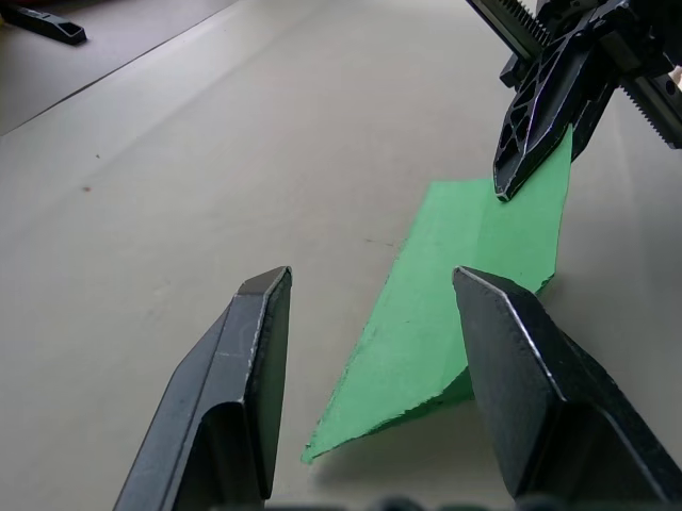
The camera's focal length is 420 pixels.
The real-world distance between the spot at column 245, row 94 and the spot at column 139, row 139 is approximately 8 cm.
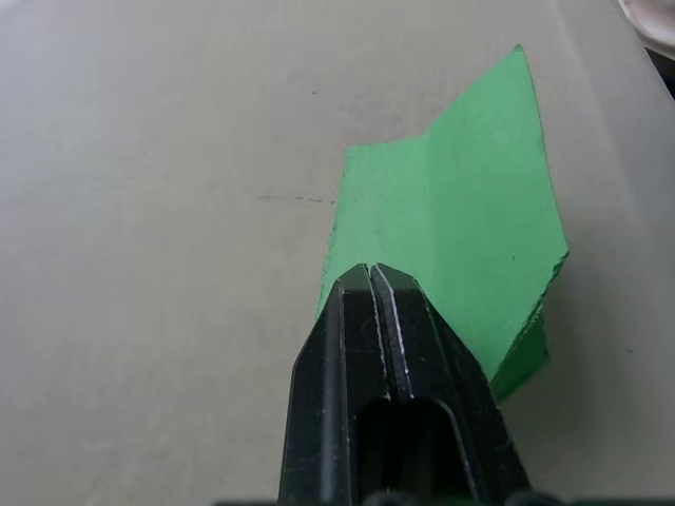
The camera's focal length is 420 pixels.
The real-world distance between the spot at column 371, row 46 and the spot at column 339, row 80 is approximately 3 cm.
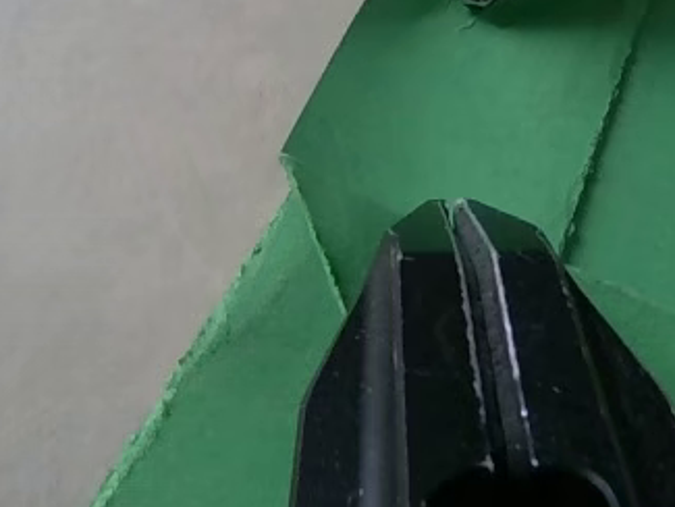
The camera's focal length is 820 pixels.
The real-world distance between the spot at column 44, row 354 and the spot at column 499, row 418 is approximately 6 cm.
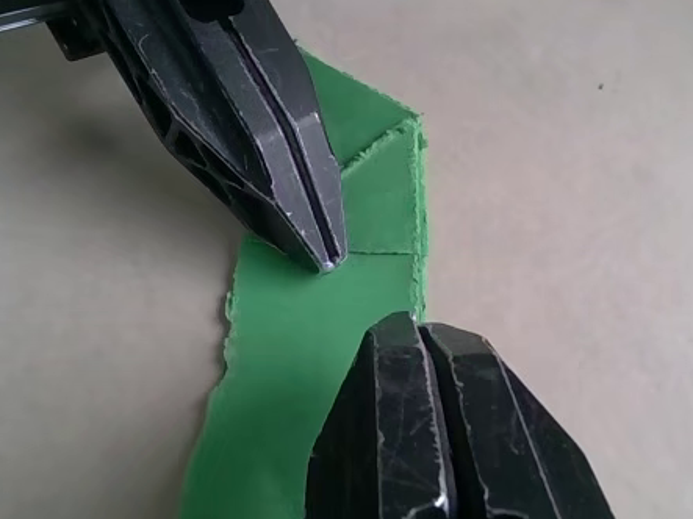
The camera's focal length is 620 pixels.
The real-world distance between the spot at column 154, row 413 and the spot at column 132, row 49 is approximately 7 cm.
